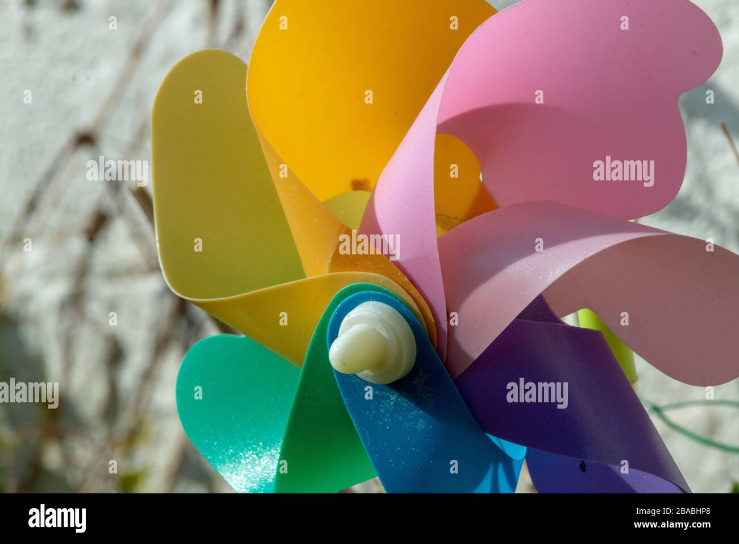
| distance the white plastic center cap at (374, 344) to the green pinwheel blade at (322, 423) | 1.3 inches |
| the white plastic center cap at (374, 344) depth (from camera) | 8.3 inches |
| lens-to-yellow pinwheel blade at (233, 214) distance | 9.9 inches |
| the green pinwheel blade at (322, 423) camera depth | 9.3 inches |
